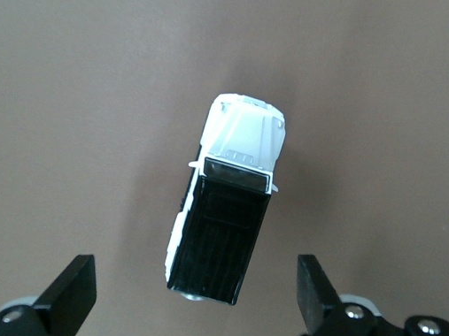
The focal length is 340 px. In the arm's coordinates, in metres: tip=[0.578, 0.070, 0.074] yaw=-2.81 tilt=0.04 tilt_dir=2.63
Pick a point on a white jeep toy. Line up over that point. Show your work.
White jeep toy: at (234, 198)
Spot straight below the gripper: (199, 231)
Gap right in the picture ≈ 0.021 m
Gap up in the picture ≈ 0.019 m
Picture right, in the arm's axes = (cos(yaw), sin(yaw)) = (cos(-2.81), sin(-2.81)) = (-0.946, -0.326)
Picture up, in the arm's axes = (-sin(yaw), cos(yaw)) = (0.326, -0.946)
Move = gap right * picture right + gap up * picture up = 0.021 * (-0.946, -0.326) + 0.019 * (0.326, -0.946) = (-0.014, -0.025) m
Goal = tip + move = (0.578, 0.070) + (-0.014, -0.025) = (0.564, 0.045) m
Length of the move = sqrt((-0.014)^2 + (-0.025)^2) = 0.029 m
Lined up to begin with (within 0.02 m)? 0.029 >= 0.02, so no
